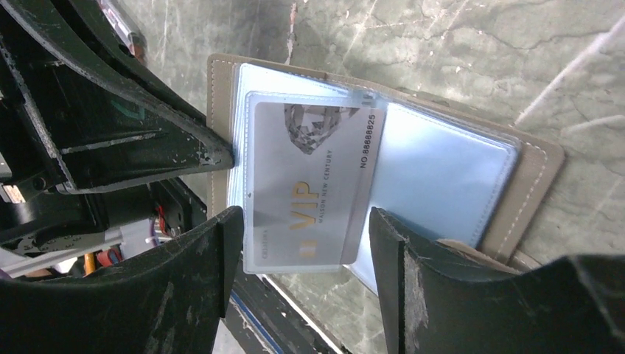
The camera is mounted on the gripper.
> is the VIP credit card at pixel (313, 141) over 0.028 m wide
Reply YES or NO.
YES.
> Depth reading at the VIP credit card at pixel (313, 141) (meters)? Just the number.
0.130
